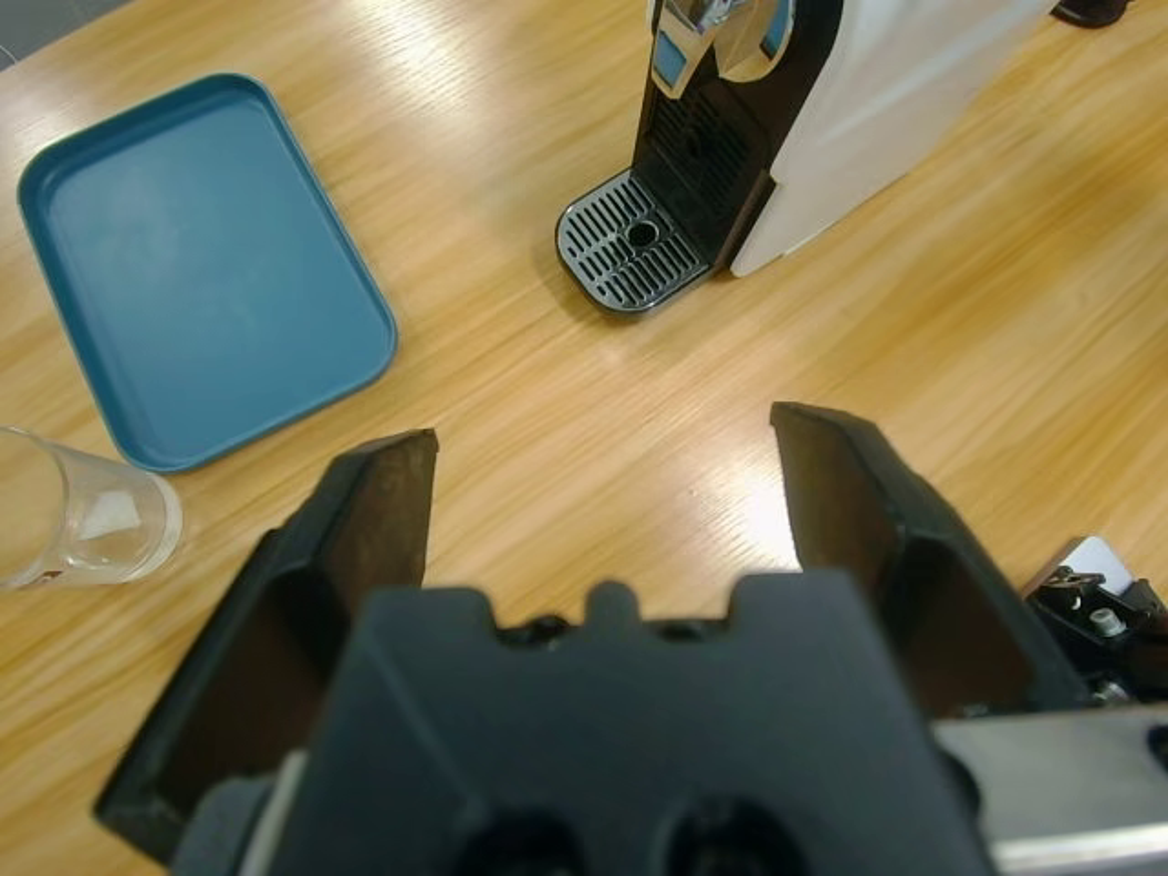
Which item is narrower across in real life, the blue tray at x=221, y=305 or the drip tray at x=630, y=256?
The drip tray.
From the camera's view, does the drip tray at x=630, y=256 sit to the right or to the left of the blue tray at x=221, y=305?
Right.
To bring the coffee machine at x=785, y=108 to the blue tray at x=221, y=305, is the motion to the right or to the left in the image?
Left.
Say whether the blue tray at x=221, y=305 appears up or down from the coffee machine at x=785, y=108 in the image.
Down.
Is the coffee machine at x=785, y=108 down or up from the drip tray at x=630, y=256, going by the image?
Up.
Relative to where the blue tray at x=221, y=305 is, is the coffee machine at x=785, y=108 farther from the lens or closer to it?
Closer.
